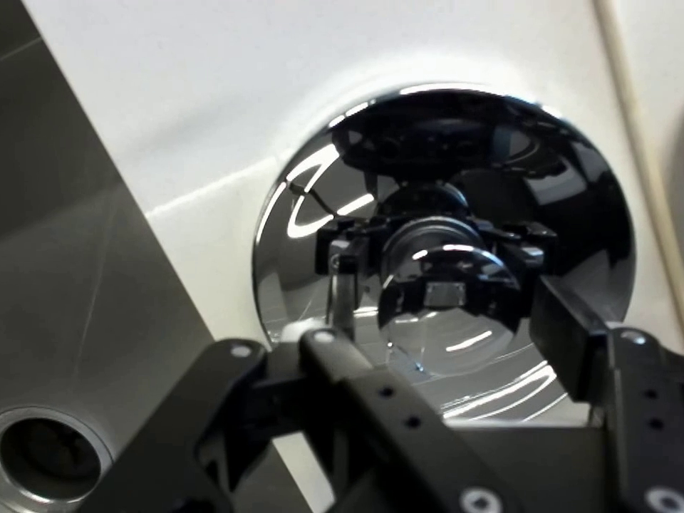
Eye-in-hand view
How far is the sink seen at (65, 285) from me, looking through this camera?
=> 0.382 meters
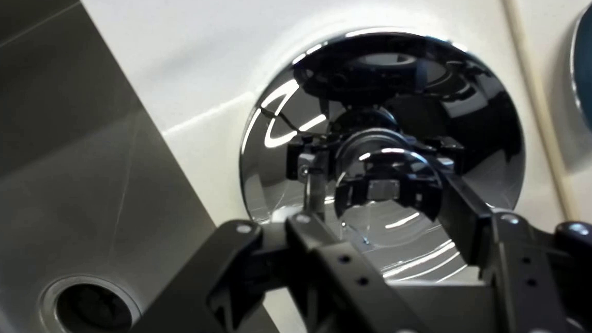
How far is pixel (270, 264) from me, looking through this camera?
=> 0.117 meters
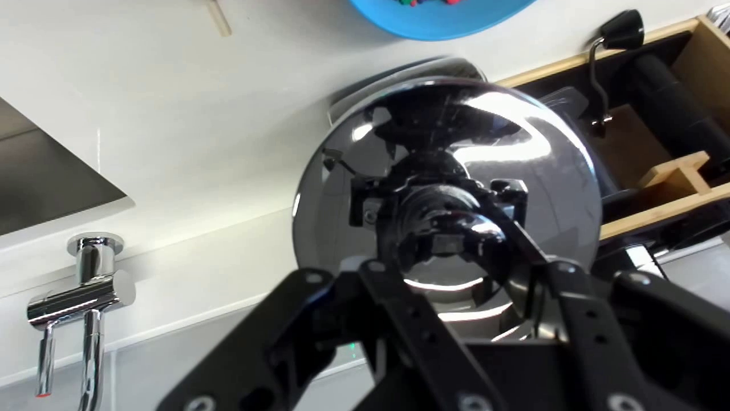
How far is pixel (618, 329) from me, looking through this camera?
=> 0.090 meters
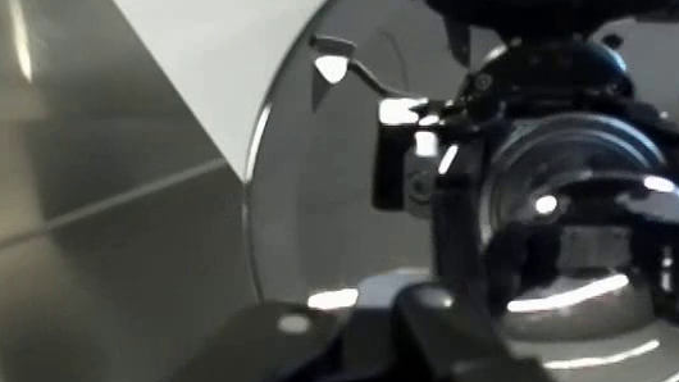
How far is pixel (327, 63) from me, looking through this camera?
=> 0.176 meters
